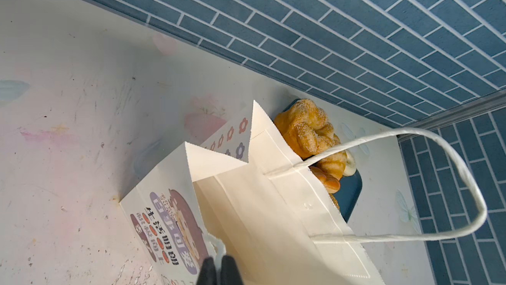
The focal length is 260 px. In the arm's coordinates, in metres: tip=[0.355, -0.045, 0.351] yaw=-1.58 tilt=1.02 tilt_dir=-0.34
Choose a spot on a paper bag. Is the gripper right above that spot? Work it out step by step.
Paper bag: pixel (179, 206)
Spot straight below the gripper: (99, 262)
Offset right in the image ≈ 0.021 m
Offset up in the image ≈ 0.035 m
Image right, in the arm's axes = (cos(yaw), sin(yaw)) = (cos(-1.58), sin(-1.58)) = (-0.009, -1.000)
Image up, in the arm's axes = (-sin(yaw), cos(yaw)) = (1.000, -0.009)
Move = offset right × image right + offset up × image up = 0.021 × (-0.009, -1.000) + 0.035 × (1.000, -0.009) = (0.035, -0.021) m
Target = tip + move = (0.355, -0.045) + (0.035, -0.021) = (0.390, -0.066) m
Length of the move = √(0.035² + (-0.021)²) = 0.041 m
Lined up (within 0.02 m)? 0.041 ≥ 0.02, so no
